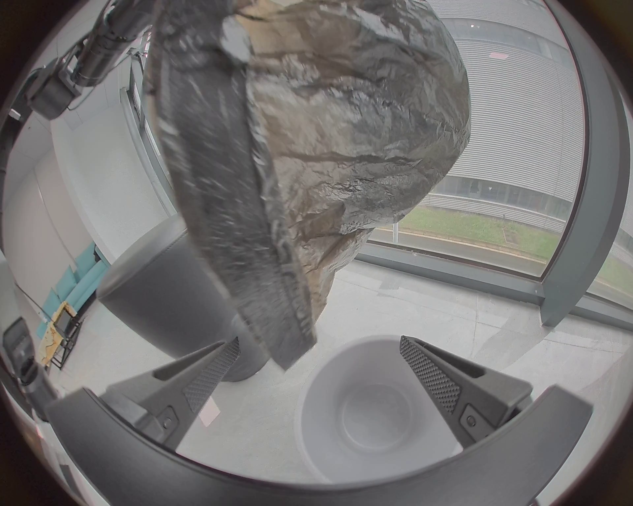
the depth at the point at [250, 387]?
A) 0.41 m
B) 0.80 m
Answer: A
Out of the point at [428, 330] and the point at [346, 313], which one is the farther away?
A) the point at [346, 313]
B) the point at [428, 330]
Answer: A
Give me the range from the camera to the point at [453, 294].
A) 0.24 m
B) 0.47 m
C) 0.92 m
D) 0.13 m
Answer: B
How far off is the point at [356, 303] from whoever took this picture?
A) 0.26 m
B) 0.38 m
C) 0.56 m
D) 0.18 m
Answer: C
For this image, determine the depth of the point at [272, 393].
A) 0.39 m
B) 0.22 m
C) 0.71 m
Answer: A
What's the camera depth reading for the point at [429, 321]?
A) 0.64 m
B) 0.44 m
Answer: B
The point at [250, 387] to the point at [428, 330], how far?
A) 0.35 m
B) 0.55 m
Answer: B
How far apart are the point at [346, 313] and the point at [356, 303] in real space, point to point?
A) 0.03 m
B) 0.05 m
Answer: B
